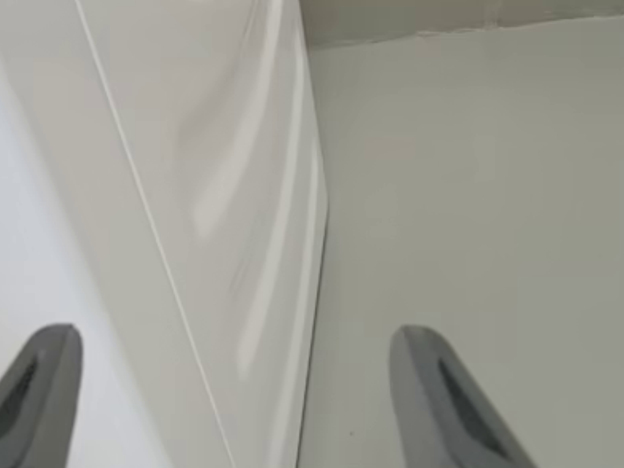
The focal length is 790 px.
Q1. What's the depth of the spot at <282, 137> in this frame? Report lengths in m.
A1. around 0.55 m

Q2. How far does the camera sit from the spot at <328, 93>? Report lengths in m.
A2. around 0.93 m

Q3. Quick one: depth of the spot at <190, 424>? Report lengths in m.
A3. around 0.32 m

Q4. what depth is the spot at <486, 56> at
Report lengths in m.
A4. around 0.94 m

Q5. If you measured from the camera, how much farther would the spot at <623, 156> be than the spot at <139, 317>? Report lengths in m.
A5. around 0.49 m

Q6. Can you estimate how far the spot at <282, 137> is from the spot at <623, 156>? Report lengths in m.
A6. around 0.37 m

